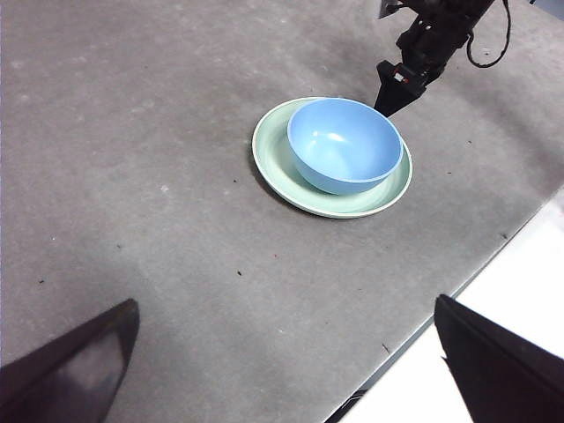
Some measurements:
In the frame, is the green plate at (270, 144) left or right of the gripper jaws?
left

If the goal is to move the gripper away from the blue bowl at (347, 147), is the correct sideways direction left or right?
left

